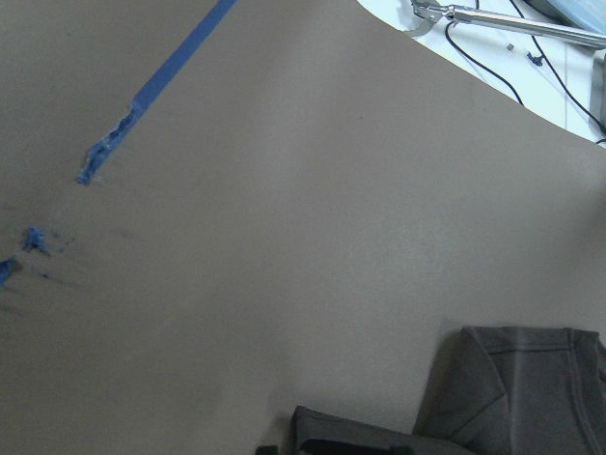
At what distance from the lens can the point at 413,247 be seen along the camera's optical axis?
279mm

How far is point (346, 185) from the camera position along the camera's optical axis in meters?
0.282

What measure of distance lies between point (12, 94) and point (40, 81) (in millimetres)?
16

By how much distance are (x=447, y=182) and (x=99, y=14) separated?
0.249 m

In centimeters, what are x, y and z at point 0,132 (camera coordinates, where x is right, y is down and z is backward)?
(-14.8, -4.6, -21.9)

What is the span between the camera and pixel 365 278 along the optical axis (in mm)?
256

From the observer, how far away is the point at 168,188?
23.8 cm

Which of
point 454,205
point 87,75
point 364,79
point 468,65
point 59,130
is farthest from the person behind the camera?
point 468,65

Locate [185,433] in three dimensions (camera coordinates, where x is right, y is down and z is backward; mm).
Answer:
(-50, 87, -190)

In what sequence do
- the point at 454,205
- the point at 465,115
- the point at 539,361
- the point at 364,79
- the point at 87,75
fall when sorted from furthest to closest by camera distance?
1. the point at 465,115
2. the point at 364,79
3. the point at 454,205
4. the point at 539,361
5. the point at 87,75

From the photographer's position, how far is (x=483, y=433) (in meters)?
0.238

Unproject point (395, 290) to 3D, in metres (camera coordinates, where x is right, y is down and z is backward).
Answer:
(0.053, 0.036, -0.260)

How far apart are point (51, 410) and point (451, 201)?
257mm

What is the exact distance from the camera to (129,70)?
10.35 inches

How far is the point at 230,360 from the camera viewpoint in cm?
20.9

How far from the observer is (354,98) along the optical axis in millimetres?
321

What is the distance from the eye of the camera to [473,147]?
1.129ft

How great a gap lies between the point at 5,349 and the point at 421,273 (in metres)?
0.214

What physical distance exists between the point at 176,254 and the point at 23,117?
0.104 metres

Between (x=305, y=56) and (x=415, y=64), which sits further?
(x=415, y=64)

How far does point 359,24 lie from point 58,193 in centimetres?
26.3

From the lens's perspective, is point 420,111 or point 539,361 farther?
point 420,111

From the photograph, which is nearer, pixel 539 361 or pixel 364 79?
pixel 539 361
